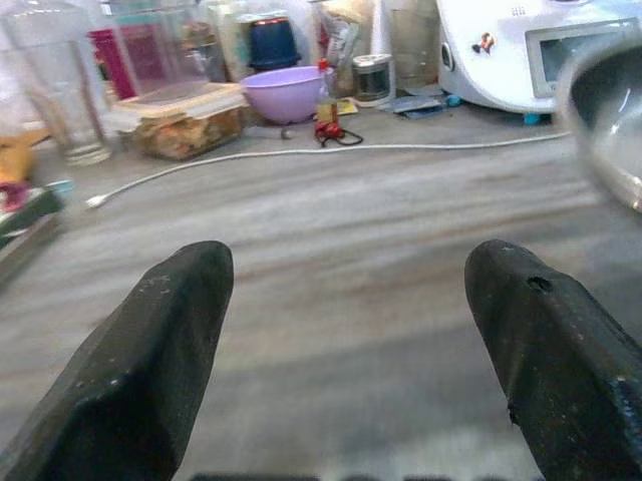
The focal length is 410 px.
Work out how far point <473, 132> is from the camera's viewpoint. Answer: Roughly 18 inches.
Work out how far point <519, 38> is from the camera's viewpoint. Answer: Looks like 18 inches.
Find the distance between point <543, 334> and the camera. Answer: I'd say 3 inches.
